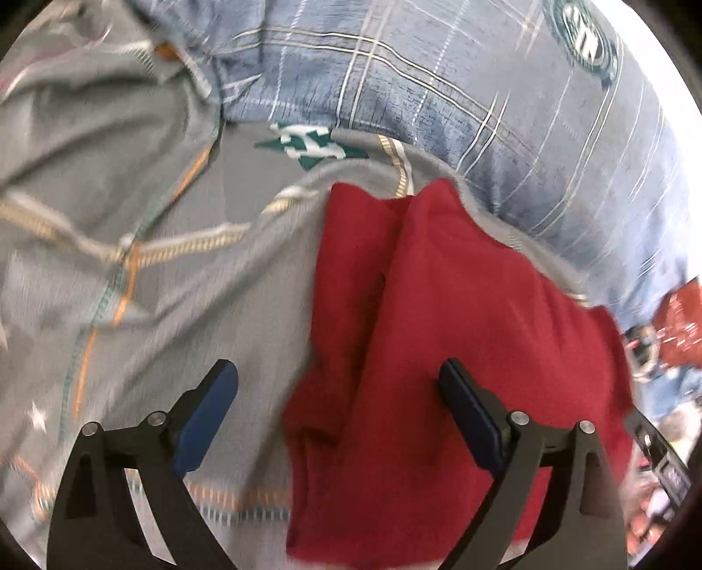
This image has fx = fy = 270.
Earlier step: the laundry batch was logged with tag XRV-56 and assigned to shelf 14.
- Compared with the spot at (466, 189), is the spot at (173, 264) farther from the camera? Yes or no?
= no
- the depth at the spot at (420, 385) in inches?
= 4.2
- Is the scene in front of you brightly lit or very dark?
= Brightly lit
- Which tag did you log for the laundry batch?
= The laundry batch was logged with tag XRV-56.
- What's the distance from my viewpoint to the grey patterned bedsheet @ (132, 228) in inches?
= 5.0
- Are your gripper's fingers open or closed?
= Open
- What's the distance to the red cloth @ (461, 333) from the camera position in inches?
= 5.0
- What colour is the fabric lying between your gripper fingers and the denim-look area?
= Dark red
